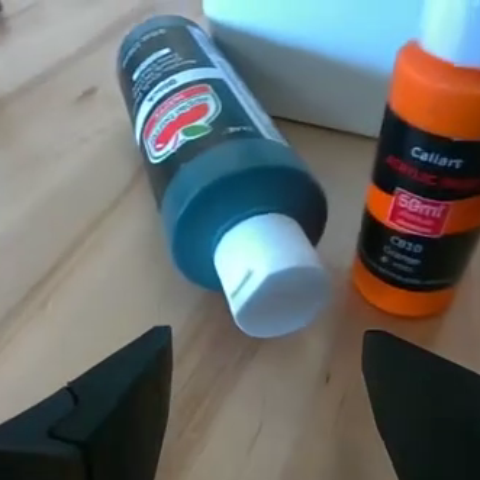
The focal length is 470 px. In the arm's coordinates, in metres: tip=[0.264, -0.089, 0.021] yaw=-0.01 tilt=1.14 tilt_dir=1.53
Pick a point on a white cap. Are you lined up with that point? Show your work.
White cap: at (269, 266)
Where the gripper would land if it went straight down: (257, 404)
Gap right in the image ≈ -0.001 m
Gap up in the image ≈ 0.015 m
Image right, in the arm's axes = (cos(yaw), sin(yaw)) = (cos(-0.01), sin(-0.01)) = (1.000, -0.010)
Image up, in the arm's axes = (-sin(yaw), cos(yaw)) = (0.010, 1.000)
Move = gap right × image right + gap up × image up = -0.001 × (1.000, -0.010) + 0.015 × (0.010, 1.000) = (-0.001, 0.015) m
Target = tip + move = (0.264, -0.089) + (-0.001, 0.015) = (0.263, -0.074) m
Length of the move = √((-0.001)² + 0.015²) = 0.015 m
Lined up (within 0.02 m)? 0.015 < 0.02, so yes
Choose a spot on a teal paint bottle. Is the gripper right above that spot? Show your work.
Teal paint bottle: at (240, 196)
Where the gripper would land if it went straight down: (257, 404)
Gap right in the image ≈ -0.007 m
Gap up in the image ≈ 0.036 m
Image right, in the arm's axes = (cos(yaw), sin(yaw)) = (cos(-0.01), sin(-0.01)) = (1.000, -0.010)
Image up, in the arm's axes = (-sin(yaw), cos(yaw)) = (0.010, 1.000)
Move = gap right × image right + gap up × image up = -0.007 × (1.000, -0.010) + 0.036 × (0.010, 1.000) = (-0.007, 0.036) m
Target = tip + move = (0.264, -0.089) + (-0.007, 0.036) = (0.257, -0.053) m
Length of the move = √((-0.007)² + 0.036²) = 0.037 m
Lined up (within 0.02 m)? 0.037 ≥ 0.02, so no
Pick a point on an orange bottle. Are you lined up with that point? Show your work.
Orange bottle: at (472, 81)
Where the gripper would land if it went straight down: (257, 404)
Gap right in the image ≈ 0.039 m
Gap up in the image ≈ 0.031 m
Image right, in the arm's axes = (cos(yaw), sin(yaw)) = (cos(-0.01), sin(-0.01)) = (1.000, -0.010)
Image up, in the arm's axes = (-sin(yaw), cos(yaw)) = (0.010, 1.000)
Move = gap right × image right + gap up × image up = 0.039 × (1.000, -0.010) + 0.031 × (0.010, 1.000) = (0.039, 0.031) m
Target = tip + move = (0.264, -0.089) + (0.039, 0.031) = (0.303, -0.058) m
Length of the move = √(0.039² + 0.031²) = 0.050 m
Lined up (within 0.02 m)? 0.050 ≥ 0.02, so no
